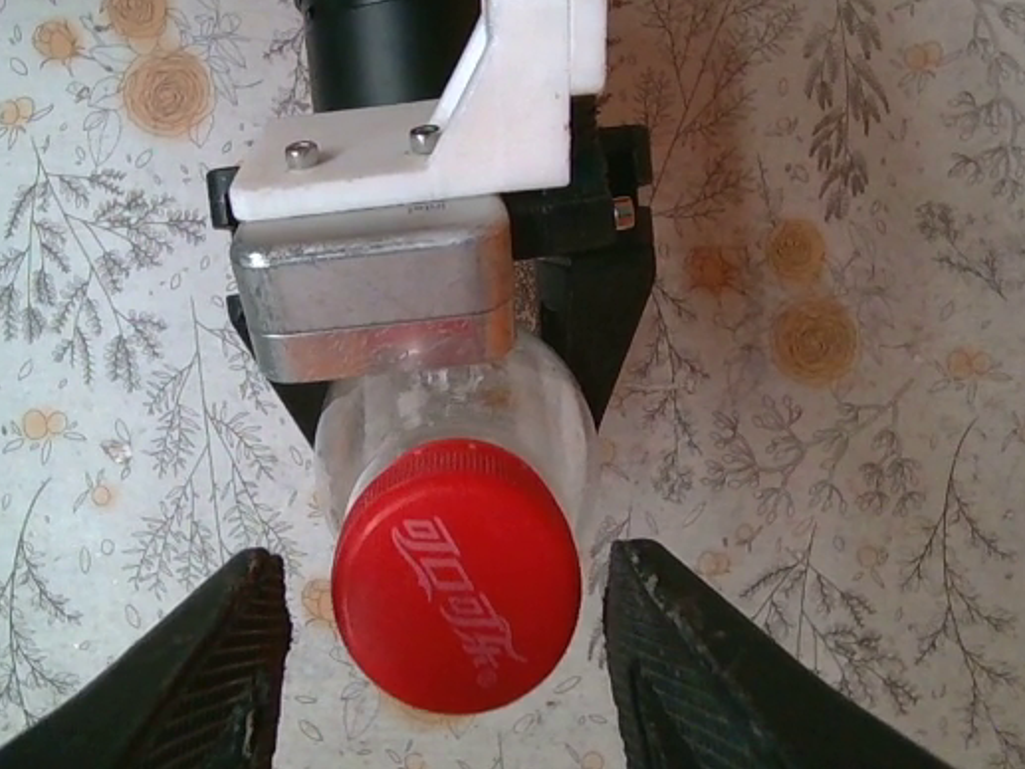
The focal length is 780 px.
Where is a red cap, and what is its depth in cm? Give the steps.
Location: (456, 579)
Edge pixels: (457, 440), (457, 714)
Span in the image = 714 - 440 = 274 px
True span ≈ 3.3 cm
Depth = focal length * true span / span in the image = 780 * 3.3 / 274 = 9.4 cm
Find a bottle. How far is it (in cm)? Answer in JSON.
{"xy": [456, 472], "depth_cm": 9.1}
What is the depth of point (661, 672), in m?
0.075
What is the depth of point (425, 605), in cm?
9.0
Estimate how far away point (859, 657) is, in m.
0.331
